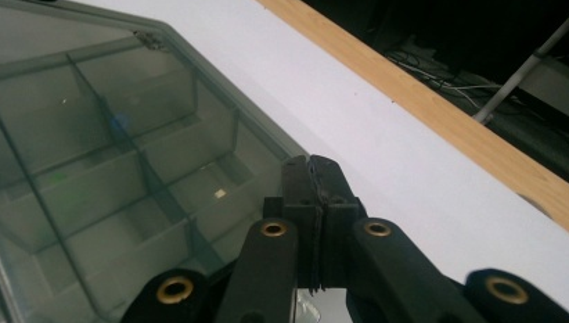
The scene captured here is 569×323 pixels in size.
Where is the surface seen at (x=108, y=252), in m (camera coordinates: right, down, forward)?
(-0.093, 0.048, 0.157)

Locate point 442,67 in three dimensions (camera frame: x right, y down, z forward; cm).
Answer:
(94.2, -56.2, 179.5)

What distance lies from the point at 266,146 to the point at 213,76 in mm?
63

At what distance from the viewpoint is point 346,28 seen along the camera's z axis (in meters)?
1.41

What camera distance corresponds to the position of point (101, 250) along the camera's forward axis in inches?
6.18

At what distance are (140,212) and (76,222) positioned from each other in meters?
0.03

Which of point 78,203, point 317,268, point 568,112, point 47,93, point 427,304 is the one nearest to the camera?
point 427,304

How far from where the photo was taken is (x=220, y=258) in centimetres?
16.8

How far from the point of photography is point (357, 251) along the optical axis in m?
0.07

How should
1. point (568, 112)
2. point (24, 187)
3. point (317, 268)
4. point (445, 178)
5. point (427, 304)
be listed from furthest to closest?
point (568, 112) > point (445, 178) > point (24, 187) > point (317, 268) > point (427, 304)

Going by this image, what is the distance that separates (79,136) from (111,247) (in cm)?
7.1

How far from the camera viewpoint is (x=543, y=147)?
4.869 ft

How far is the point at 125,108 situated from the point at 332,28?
1.064 ft

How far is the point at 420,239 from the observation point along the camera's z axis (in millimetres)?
203

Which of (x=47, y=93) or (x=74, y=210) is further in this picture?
(x=47, y=93)

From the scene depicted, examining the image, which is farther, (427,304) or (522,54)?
(522,54)

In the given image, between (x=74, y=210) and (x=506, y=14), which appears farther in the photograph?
(x=506, y=14)

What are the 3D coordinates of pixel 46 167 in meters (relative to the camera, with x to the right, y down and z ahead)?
(-0.143, 0.003, 0.179)

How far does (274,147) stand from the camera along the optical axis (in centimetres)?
17.9

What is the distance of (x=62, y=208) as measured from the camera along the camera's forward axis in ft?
0.47

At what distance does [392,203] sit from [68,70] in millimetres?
239

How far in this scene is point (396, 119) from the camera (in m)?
0.28

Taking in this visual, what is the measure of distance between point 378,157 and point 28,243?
228mm
